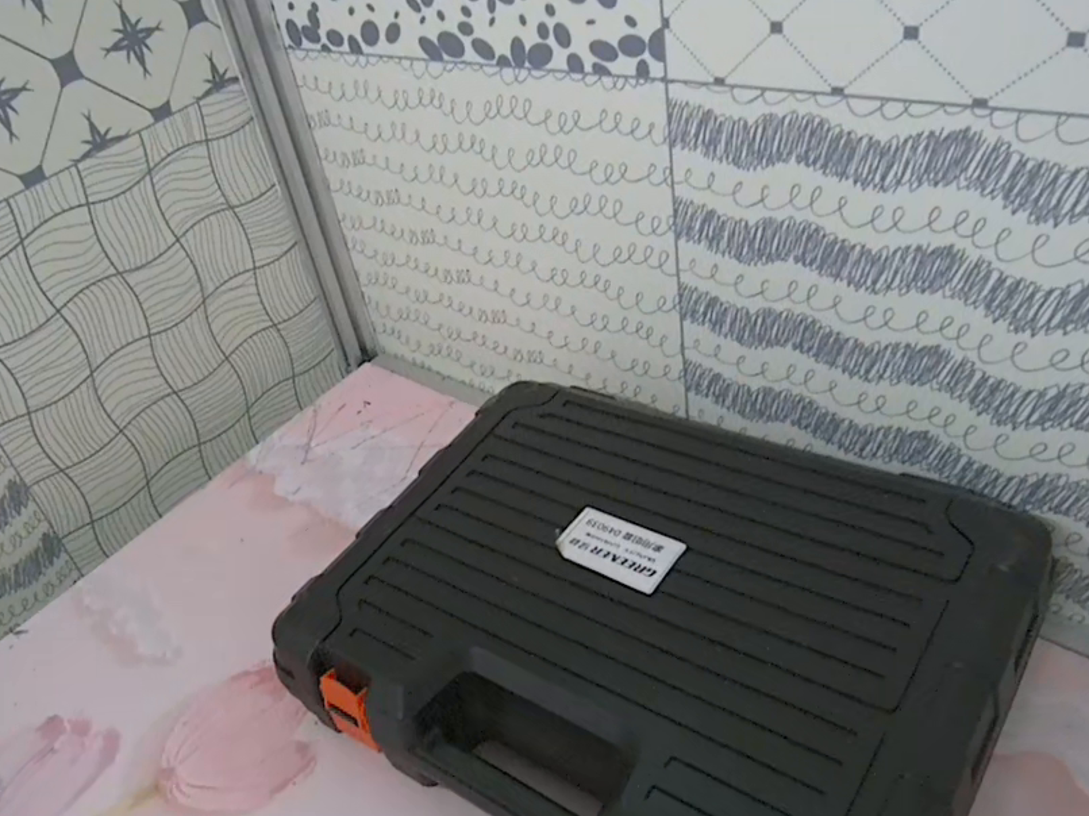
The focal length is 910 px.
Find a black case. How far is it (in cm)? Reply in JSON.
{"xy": [732, 736], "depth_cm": 42.9}
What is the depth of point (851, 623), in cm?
45.9
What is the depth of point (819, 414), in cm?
58.5
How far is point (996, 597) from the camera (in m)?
0.454
